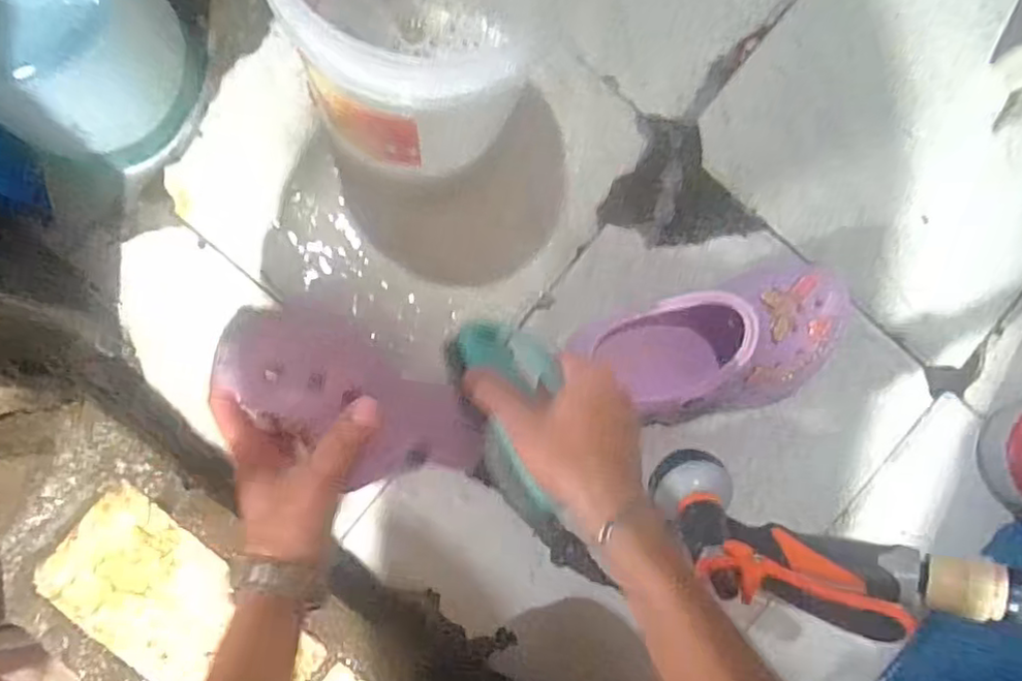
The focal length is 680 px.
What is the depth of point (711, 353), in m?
0.459
